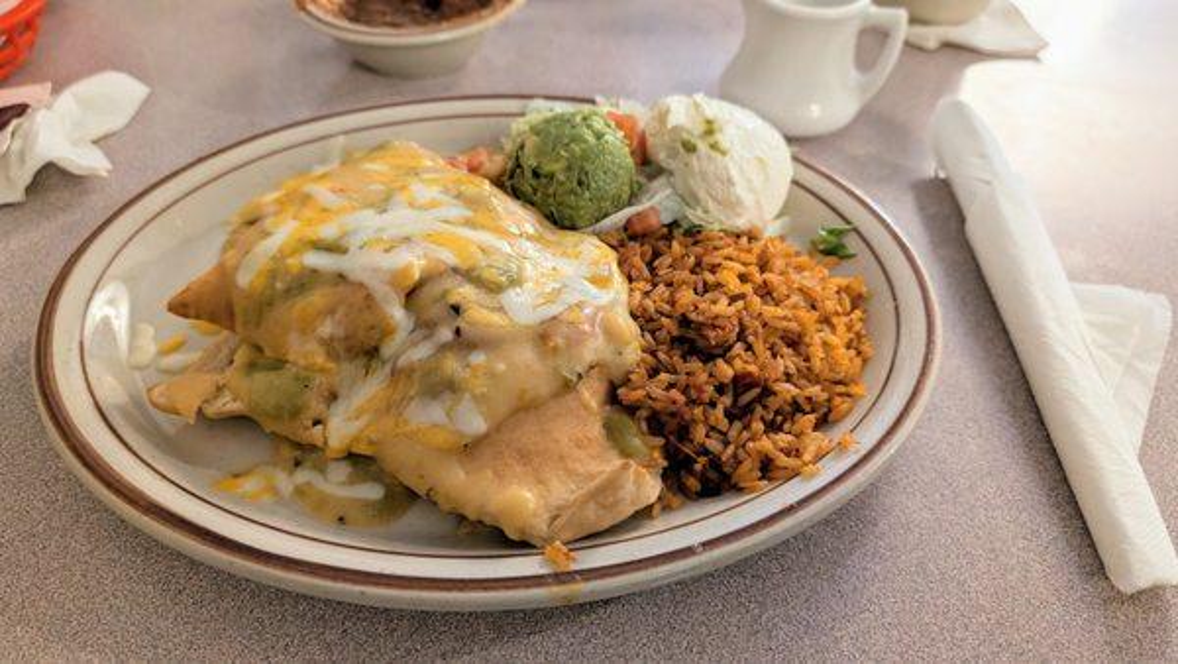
The white ceramic plate located at (427, 537) and the rolled paper napkin located at (1070, 350) sit about 25 centimeters from each other.
Comparing the rolled paper napkin located at (1070, 350) with the white ceramic plate located at (427, 537), the nearer to the camera is the white ceramic plate.
In the real world, the longest dimension of the white ceramic plate located at (427, 537) is about 28 centimeters.
